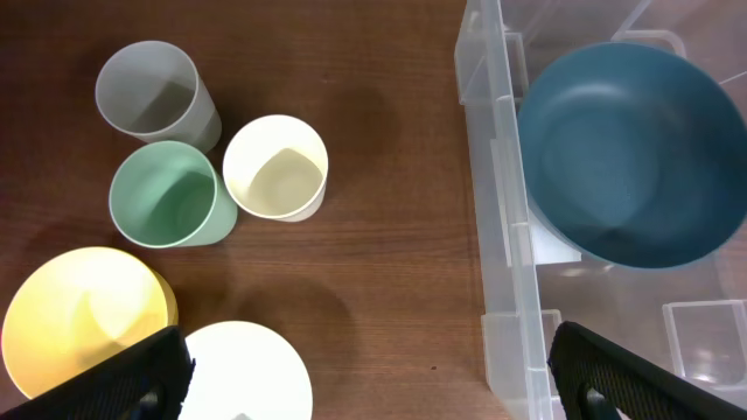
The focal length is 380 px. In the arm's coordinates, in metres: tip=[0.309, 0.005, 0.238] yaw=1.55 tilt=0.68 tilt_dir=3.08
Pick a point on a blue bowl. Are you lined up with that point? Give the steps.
Blue bowl: pixel (634, 133)
Going straight down, the gripper lands at: (365, 310)
Gap right in the image ≈ 0.269 m
Gap up in the image ≈ 0.174 m
Image right, in the arm's axes = (cos(yaw), sin(yaw)) = (cos(1.55), sin(1.55)) = (0.021, 1.000)
Image up, in the arm's axes = (-sin(yaw), cos(yaw)) = (-1.000, 0.021)
Move = gap right × image right + gap up × image up = 0.269 × (0.021, 1.000) + 0.174 × (-1.000, 0.021) = (-0.168, 0.273) m
Goal = tip + move = (0.309, 0.005) + (-0.168, 0.273) = (0.141, 0.278) m
Length of the move = √((-0.168)² + 0.273²) = 0.321 m
Lined up (within 0.02 m)? 0.321 ≥ 0.02, so no
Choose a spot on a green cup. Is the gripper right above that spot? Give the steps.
Green cup: pixel (172, 205)
Going straight down, the gripper lands at: (365, 310)
Gap right in the image ≈ -0.172 m
Gap up in the image ≈ 0.088 m
Image right, in the arm's axes = (cos(yaw), sin(yaw)) = (cos(1.55), sin(1.55)) = (0.021, 1.000)
Image up, in the arm's axes = (-sin(yaw), cos(yaw)) = (-1.000, 0.021)
Move = gap right × image right + gap up × image up = -0.172 × (0.021, 1.000) + 0.088 × (-1.000, 0.021) = (-0.092, -0.170) m
Goal = tip + move = (0.309, 0.005) + (-0.092, -0.170) = (0.217, -0.165) m
Length of the move = √((-0.092)² + (-0.170)²) = 0.193 m
Lined up (within 0.02 m)? 0.193 ≥ 0.02, so no
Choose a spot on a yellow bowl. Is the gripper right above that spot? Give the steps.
Yellow bowl: pixel (95, 301)
Going straight down, the gripper lands at: (365, 310)
Gap right in the image ≈ -0.236 m
Gap up in the image ≈ 0.005 m
Image right, in the arm's axes = (cos(yaw), sin(yaw)) = (cos(1.55), sin(1.55)) = (0.021, 1.000)
Image up, in the arm's axes = (-sin(yaw), cos(yaw)) = (-1.000, 0.021)
Move = gap right × image right + gap up × image up = -0.236 × (0.021, 1.000) + 0.005 × (-1.000, 0.021) = (-0.010, -0.236) m
Goal = tip + move = (0.309, 0.005) + (-0.010, -0.236) = (0.299, -0.231) m
Length of the move = √((-0.010)² + (-0.236)²) = 0.236 m
Lined up (within 0.02 m)? 0.236 ≥ 0.02, so no
